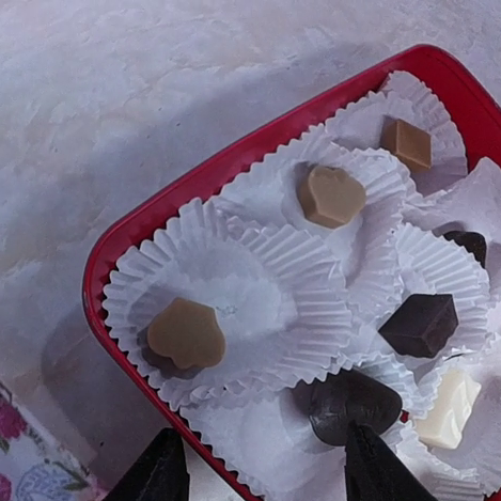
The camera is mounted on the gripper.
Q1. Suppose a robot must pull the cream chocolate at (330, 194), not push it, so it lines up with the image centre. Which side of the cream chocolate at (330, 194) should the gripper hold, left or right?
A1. left

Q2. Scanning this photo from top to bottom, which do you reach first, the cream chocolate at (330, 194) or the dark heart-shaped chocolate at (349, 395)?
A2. the cream chocolate

